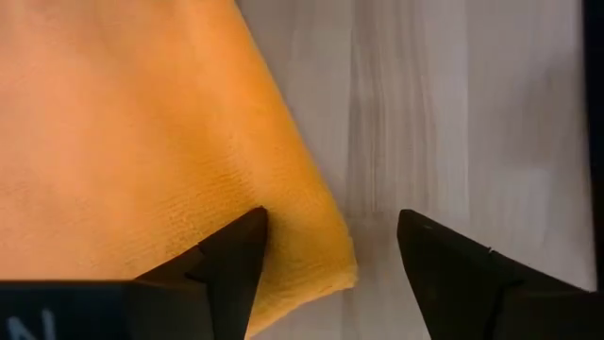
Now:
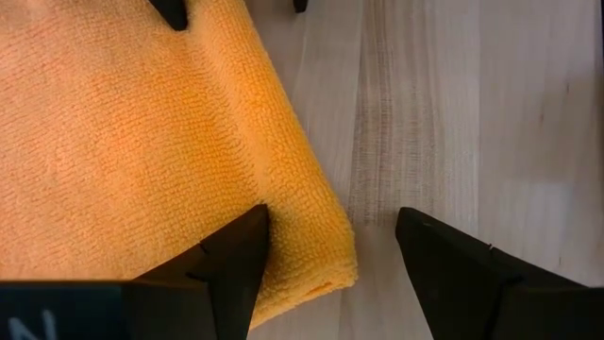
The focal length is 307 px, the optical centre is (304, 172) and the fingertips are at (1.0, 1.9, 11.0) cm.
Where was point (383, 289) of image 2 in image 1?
[384, 285]
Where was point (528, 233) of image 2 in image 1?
[513, 221]
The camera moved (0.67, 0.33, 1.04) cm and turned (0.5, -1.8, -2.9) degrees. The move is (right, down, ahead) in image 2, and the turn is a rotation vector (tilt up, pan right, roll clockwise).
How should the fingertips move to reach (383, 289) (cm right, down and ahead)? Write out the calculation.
Same point in image 1: (384, 285)
Lens distortion: small
Corrected for the turn = (384, 285) rotated by (-0.5, 1.8, 2.9) degrees = (389, 293)
Shift in x = 389 − 383 = 6 px, too small to triangulate
Depth by eye ≈ 10.4 cm
Right of the camera = (x − centre x) × depth ÷ focal length = (383 − 304) × 10.4 ÷ 307 = 2.7 cm
Down from the camera = (y − centre y) × depth ÷ focal length = (289 − 172) × 10.4 ÷ 307 = 4.0 cm
From the fingertips = (right, down, depth) − fingertips = (2.7, 4.0, 10.4) − (1.0, 1.9, 11.0) = (1.7, 2.1, -0.6) cm
Is that point where the fingertips would close? maybe
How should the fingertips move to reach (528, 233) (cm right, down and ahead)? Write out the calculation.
Same point in image 1: (513, 221)
Lens distortion: small
Corrected for the turn = (513, 221) rotated by (-0.5, 1.8, 2.9) degrees = (525, 236)
Shift in x = 525 − 528 = -3 px, too small to triangulate
Depth by eye ≈ 10.2 cm
Right of the camera = (x − centre x) × depth ÷ focal length = (528 − 304) × 10.2 ÷ 307 = 7.4 cm
Down from the camera = (y − centre y) × depth ÷ focal length = (233 − 172) × 10.2 ÷ 307 = 2.0 cm
From the fingertips = (right, down, depth) − fingertips = (7.4, 2.0, 10.2) − (1.0, 1.9, 11.0) = (6.4, 0.1, -0.8) cm
Is that point where the fingertips would close? no
